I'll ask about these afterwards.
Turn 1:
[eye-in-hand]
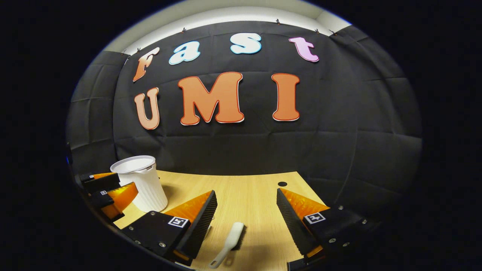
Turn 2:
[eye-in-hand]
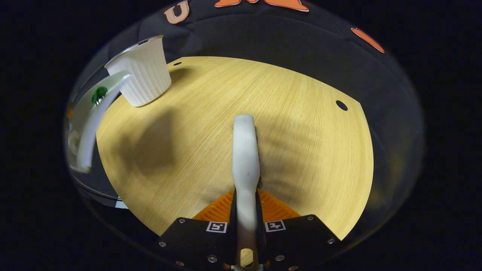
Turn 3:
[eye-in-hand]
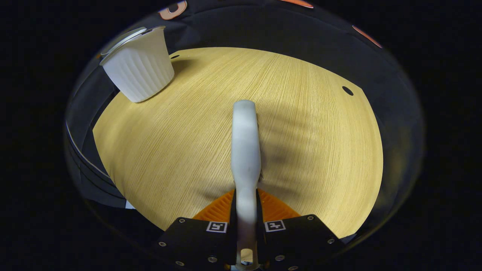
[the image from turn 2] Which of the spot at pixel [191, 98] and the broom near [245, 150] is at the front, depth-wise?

the broom near [245, 150]

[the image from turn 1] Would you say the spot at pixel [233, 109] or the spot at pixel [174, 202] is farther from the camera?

the spot at pixel [233, 109]

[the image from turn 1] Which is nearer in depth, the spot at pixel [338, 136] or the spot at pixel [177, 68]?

the spot at pixel [177, 68]

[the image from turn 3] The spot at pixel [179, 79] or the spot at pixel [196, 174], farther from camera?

the spot at pixel [179, 79]

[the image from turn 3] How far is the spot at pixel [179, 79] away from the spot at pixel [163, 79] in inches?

around 2.0 inches

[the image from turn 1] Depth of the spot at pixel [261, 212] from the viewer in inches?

around 14.9 inches

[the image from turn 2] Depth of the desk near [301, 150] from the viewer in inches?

around 7.6 inches

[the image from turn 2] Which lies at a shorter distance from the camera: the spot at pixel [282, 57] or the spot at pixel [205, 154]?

the spot at pixel [205, 154]

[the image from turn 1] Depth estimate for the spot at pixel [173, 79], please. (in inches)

around 20.6 inches

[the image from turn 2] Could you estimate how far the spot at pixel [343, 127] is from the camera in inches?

around 9.0 inches

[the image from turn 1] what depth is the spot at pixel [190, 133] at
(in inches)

around 24.4 inches

